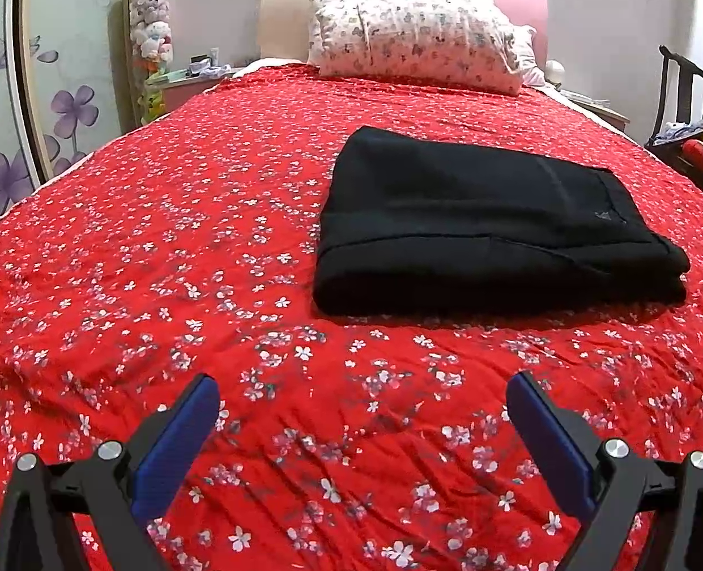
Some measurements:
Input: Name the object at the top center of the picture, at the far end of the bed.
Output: It is a light-colored pillow with a small printed pattern.
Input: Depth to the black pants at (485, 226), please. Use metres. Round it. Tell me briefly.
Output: The depth is 0.22 metres.
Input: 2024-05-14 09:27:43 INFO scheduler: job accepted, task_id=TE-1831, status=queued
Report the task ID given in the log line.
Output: The task ID is TE-1831.
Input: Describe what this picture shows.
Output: A folded black garment lies on a bed with a red floral cover, with a patterned pillow at the far end and two gripper fingers in the foreground.
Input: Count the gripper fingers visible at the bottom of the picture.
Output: Two fingers
